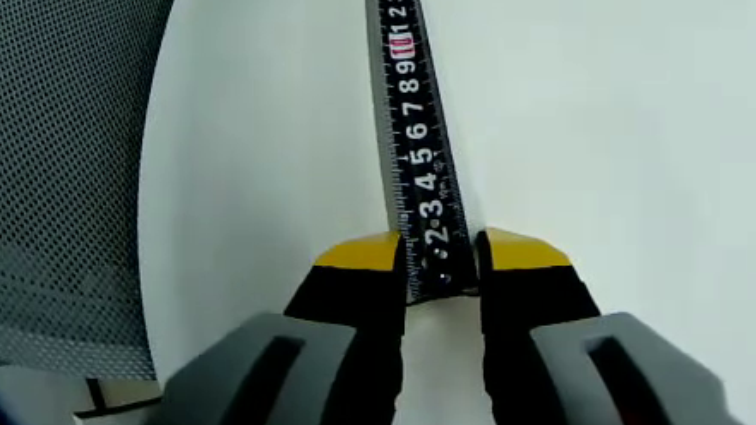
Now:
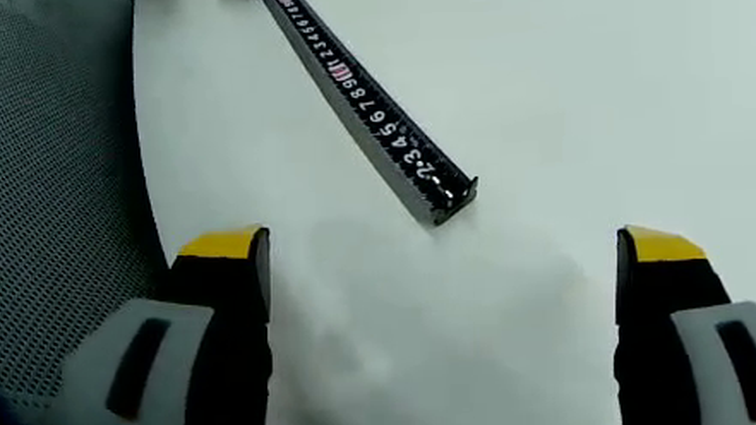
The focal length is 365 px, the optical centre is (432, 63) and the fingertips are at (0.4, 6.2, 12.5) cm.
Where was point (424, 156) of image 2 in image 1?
[438, 190]
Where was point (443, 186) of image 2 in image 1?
[443, 244]
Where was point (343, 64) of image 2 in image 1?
[410, 35]
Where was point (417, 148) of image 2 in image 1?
[436, 174]
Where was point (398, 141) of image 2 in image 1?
[418, 155]
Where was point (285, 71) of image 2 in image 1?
[345, 9]
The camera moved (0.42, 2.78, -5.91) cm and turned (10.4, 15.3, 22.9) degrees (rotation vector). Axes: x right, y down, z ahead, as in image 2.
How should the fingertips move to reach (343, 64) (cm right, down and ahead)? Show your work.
Same point in image 1: (410, 35)
Lens distortion: small
With the camera's turn undone = (410, 35) rotated by (-10.4, -15.3, -22.9) degrees = (314, 132)
Parallax in y = 132 - 64 = 68 px
Pixels from centre = 132 - 63 = 69 px
Depth = (focal length * move down - pixels from centre * move ahead) / parallax = (365 * 2.78 - 69 * (-5.91)) / 68 = (1014.7 - (-407.79)) / 68 = 1422.49 / 68 = 20.9 cm
Right of the camera = (x - centre x) * depth / focal length = (343 - 432) * 20.9 / 365 = -5.1 cm
Down from the camera = (y - centre y) * depth / focal length = (64 - 63) * 20.9 / 365 = 0.1 cm
From the fingertips = (right, down, depth) - fingertips = (-5.1, 0.1, 20.9) - (0.4, 6.2, 12.5) = (-5.5, -6.1, 8.4) cm
Is that point where the fingertips would close? no
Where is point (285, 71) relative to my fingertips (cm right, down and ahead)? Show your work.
Same point in image 1: (345, 9)
Lens distortion: small
With the camera's turn undone = (345, 9) rotated by (-10.4, -15.3, -22.9) degrees = (232, 135)
Parallax in y = 135 - 71 = 64 px
Pixels from centre = 135 - 63 = 72 px
Depth = (focal length * move down - pixels from centre * move ahead) / parallax = (365 * 2.78 - 72 * (-5.91)) / 64 = (1014.7 - (-425.52)) / 64 = 1440.22 / 64 = 22.5 cm
Right of the camera: about -9.6 cm
Down from the camera: about 0.5 cm
From the fingertips = (right, down, depth) - fingertips = (-9.6, 0.5, 22.5) - (0.4, 6.2, 12.5) = (-10.0, -5.7, 10.0) cm
Is that point where the fingertips would close? no
